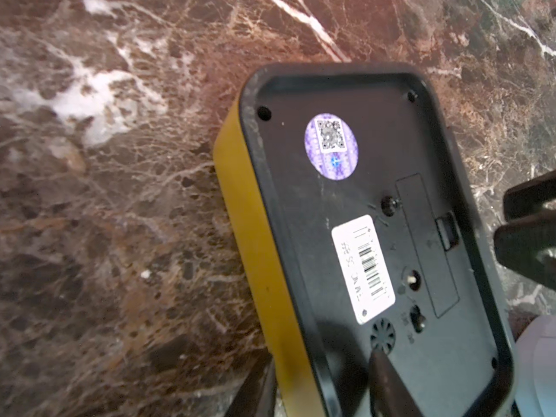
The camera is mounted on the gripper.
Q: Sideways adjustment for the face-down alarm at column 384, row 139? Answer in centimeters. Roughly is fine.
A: Maybe 3 centimeters to the right.
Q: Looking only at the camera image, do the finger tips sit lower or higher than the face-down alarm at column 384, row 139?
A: The finger tips are lower in the camera image.
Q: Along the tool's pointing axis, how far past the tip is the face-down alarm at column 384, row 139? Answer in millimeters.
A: The face-down alarm at column 384, row 139 is 57 millimeters ahead.
